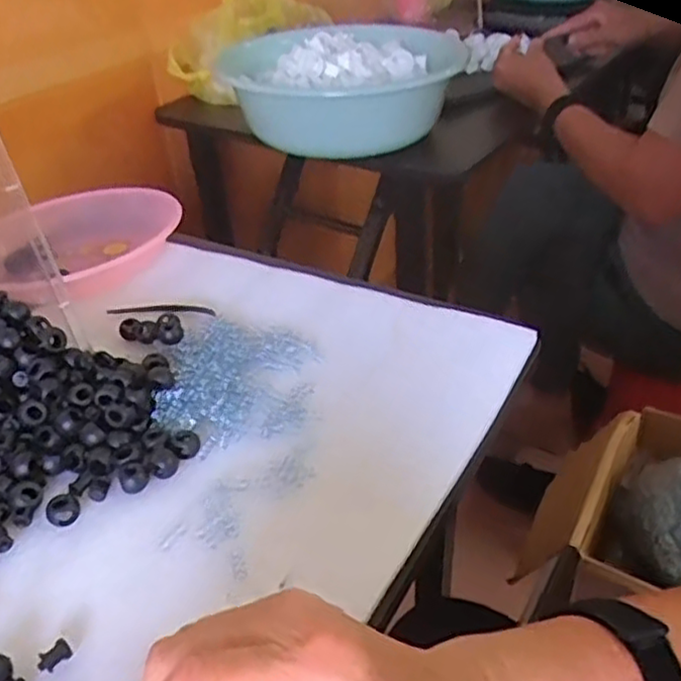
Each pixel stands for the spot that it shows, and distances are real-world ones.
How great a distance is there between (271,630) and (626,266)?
77.7cm

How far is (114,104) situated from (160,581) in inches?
30.04

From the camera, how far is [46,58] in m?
0.873

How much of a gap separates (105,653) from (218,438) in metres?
0.141

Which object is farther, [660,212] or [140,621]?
[660,212]

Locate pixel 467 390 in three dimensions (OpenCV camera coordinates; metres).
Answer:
(0.085, 0.034, 0.469)

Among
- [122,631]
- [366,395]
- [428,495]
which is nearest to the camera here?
[122,631]

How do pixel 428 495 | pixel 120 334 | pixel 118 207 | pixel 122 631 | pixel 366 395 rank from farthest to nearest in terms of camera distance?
pixel 118 207
pixel 120 334
pixel 366 395
pixel 428 495
pixel 122 631

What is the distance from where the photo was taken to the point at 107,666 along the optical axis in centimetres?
32.1

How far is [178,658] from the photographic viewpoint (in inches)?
9.25

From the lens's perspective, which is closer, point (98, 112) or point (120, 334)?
point (120, 334)

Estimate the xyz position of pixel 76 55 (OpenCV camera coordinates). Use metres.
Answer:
(-0.335, -0.362, 0.888)

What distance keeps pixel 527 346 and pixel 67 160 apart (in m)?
0.731

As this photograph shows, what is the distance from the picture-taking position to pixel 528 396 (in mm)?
1597

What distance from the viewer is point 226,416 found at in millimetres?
446

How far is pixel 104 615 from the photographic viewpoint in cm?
33.9

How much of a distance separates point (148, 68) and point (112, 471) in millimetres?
701

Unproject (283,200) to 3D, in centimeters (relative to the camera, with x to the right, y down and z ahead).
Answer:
(-7.9, -19.4, 97.0)

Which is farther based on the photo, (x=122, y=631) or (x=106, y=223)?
(x=106, y=223)

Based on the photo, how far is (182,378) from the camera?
0.469m

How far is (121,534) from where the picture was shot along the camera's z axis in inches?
14.86

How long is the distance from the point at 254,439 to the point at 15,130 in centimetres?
68.7

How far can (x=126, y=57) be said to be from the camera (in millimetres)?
918
